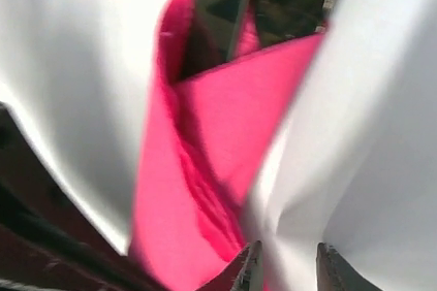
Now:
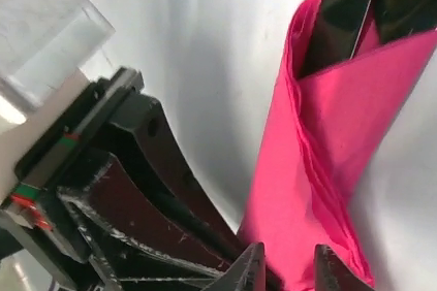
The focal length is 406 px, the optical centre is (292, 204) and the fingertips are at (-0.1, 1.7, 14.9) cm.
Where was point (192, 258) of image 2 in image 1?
[65, 286]
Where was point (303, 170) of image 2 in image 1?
[184, 185]
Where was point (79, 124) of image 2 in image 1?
out of view
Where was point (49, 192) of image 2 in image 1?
out of view
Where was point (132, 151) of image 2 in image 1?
out of view
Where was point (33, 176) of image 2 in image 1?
out of view
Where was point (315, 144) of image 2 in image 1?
[196, 156]
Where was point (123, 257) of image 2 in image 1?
out of view
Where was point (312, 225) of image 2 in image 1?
[199, 243]
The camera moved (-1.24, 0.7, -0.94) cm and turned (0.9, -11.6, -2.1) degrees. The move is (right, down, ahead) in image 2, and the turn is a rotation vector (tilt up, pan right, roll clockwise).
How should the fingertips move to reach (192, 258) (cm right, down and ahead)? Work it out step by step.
Same point in image 1: (65, 286)
Lens distortion: small
Without the rotation = (65, 286) rotated by (-0.9, 11.6, 2.1) degrees = (160, 279)
Disparity in x = 160 - 192 = -32 px
Pixels from centre = 160 - 292 = -132 px
Depth = (focal length · move right - pixels from centre · move ahead) / disparity = (406 · (-1.24) - (-132) · (-0.94)) / (-32) = (-503.44 - 124.08) / (-32) = -627.52 / (-32) = 19.6 cm
Right of the camera = (x - centre x) · depth / focal length = (192 - 292) · 19.6 / 406 = -4.8 cm
Down from the camera = (y - centre y) · depth / focal length = (258 - 204) · 19.6 / 406 = 2.6 cm
Offset = (right, down, depth) - fingertips = (-4.8, 2.6, 19.6) - (-0.1, 1.7, 14.9) = (-4.7, 0.9, 4.7) cm
Would the fingertips close on that exact spot? no
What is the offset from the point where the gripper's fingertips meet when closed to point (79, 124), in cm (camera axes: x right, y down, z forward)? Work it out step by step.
Same point in image 1: out of view, so can't triangulate
Depth ≈ 16.1 cm
Right of the camera ≈ -8.6 cm
Down from the camera ≈ -3.2 cm
Offset = (right, down, depth) - fingertips = (-8.6, -3.2, 16.1) - (-0.1, 1.7, 14.9) = (-8.5, -4.9, 1.2) cm
Would the fingertips close on that exact spot? no
